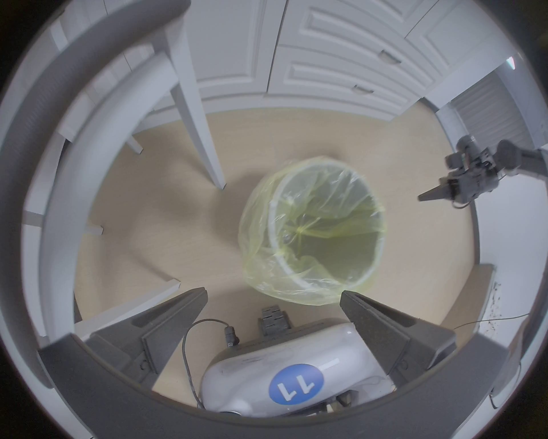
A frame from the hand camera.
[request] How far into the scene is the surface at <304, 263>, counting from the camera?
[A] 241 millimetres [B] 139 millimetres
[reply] [A] 241 millimetres
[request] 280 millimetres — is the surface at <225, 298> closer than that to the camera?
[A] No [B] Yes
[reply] [A] No
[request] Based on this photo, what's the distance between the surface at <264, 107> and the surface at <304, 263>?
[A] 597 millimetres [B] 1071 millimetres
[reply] [A] 597 millimetres
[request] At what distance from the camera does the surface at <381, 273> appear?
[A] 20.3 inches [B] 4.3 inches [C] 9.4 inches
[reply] [A] 20.3 inches
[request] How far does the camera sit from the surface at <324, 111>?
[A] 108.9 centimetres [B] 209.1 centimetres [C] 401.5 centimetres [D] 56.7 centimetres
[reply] [D] 56.7 centimetres
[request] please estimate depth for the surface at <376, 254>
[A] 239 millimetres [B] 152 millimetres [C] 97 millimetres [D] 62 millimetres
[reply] [A] 239 millimetres
